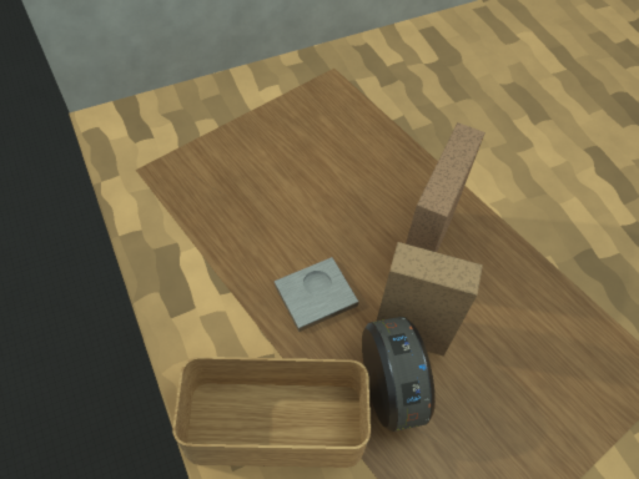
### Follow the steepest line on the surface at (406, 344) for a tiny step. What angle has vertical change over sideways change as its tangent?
8°

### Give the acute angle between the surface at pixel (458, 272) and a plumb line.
90°

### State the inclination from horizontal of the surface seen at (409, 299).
90°

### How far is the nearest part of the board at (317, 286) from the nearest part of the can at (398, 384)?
4.4cm

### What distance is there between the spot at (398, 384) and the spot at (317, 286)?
15.3cm

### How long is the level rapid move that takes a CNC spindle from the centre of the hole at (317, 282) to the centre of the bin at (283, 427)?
13.1cm

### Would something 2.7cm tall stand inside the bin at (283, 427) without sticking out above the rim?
yes

